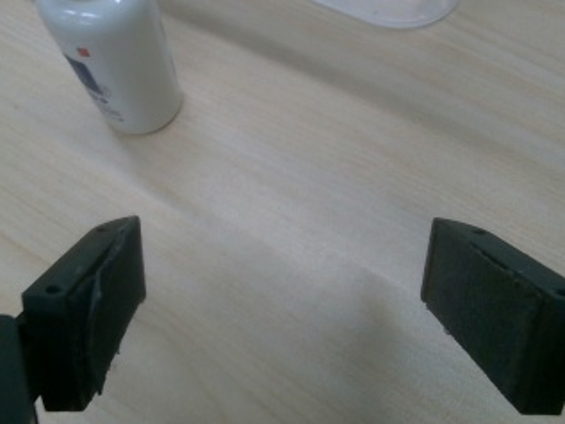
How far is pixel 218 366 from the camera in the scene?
0.112 meters

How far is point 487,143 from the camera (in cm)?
14.4

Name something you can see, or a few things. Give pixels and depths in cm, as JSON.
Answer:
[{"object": "bottle", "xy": [116, 59], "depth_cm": 10.4}]

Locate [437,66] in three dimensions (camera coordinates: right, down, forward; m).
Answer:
(0.060, -0.056, 0.156)

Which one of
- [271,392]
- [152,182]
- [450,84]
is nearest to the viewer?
[271,392]

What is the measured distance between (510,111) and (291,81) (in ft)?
0.266

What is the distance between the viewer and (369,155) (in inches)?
5.51

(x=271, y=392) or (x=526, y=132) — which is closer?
(x=271, y=392)

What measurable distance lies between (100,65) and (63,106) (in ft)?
0.169

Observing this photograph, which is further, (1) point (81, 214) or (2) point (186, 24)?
(2) point (186, 24)

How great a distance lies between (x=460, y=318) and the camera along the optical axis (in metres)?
0.087

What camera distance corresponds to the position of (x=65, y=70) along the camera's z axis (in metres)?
0.148

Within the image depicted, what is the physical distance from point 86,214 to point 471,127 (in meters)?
0.140

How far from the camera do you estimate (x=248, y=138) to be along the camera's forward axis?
140 mm

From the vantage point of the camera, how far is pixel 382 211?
0.132 metres

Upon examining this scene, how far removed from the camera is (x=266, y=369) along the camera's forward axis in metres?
0.112

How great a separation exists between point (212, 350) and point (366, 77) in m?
0.114

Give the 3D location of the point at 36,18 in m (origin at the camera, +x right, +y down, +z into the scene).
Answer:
(-0.106, -0.084, 0.157)
